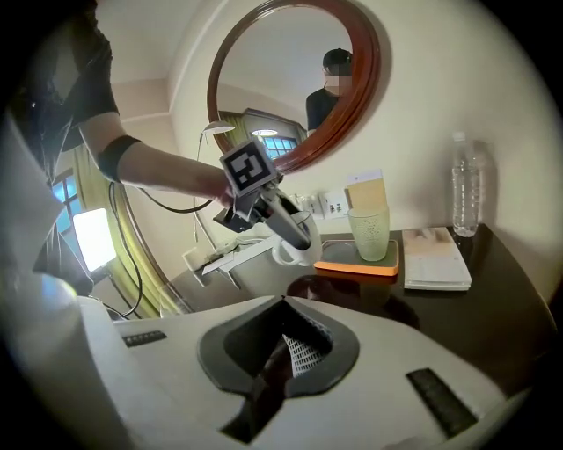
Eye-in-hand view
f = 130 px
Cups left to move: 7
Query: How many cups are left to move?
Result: 7 cups
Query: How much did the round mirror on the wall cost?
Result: Can't tell from the photo
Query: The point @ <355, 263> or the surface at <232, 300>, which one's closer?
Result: The point @ <355, 263>.
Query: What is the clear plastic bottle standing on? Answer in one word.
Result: Table
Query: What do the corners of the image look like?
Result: Dark, almost black
